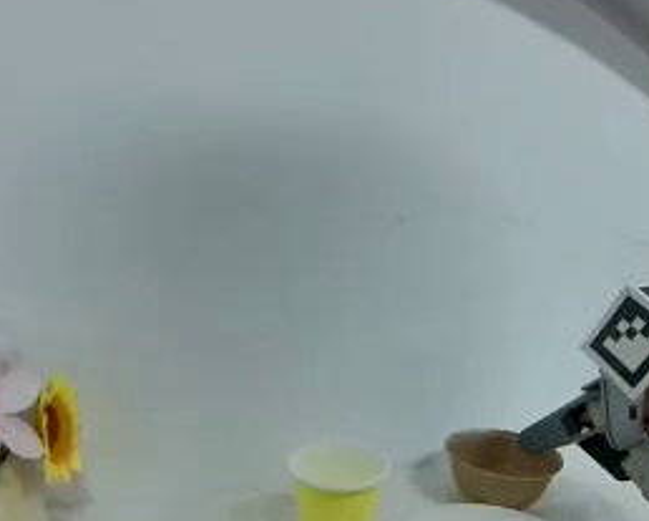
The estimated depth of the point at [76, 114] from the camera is 30 cm.
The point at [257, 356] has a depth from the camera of 33 cm.
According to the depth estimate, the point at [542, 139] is 44 cm from the camera.
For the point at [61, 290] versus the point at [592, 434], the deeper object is the point at [61, 290].
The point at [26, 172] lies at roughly 29 cm from the camera.
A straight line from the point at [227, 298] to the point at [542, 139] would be 41 cm long.
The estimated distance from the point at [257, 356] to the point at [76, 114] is 26 cm.
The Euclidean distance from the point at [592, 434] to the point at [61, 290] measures 46 cm.
